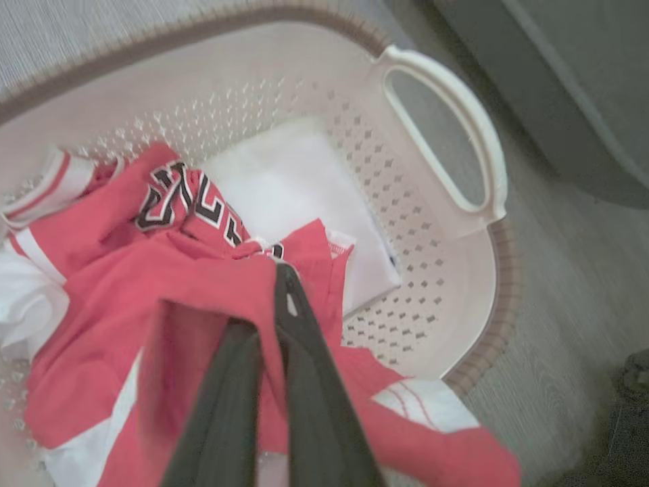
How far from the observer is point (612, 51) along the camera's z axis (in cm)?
24.7

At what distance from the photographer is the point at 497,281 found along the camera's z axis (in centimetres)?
19.1

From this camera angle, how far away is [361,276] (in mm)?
281

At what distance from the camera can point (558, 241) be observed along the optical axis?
407 mm

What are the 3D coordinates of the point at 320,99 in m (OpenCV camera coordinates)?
(-0.003, -0.103, 0.233)

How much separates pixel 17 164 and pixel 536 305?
0.465 metres

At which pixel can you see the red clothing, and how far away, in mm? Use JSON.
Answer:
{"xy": [122, 284], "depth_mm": 165}

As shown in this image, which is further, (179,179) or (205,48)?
(179,179)

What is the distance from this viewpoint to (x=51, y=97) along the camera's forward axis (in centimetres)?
14.0

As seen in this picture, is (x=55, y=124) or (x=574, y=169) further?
(x=574, y=169)

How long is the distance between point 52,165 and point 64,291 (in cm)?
7.2

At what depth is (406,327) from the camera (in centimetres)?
23.3

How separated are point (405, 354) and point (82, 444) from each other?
18.5 centimetres

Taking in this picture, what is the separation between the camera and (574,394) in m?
0.377

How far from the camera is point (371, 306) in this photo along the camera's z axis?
286 mm

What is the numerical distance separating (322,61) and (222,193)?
0.117 m

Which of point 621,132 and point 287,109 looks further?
point 621,132

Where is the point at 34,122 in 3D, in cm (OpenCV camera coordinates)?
(-14.5, -6.1, 14.4)
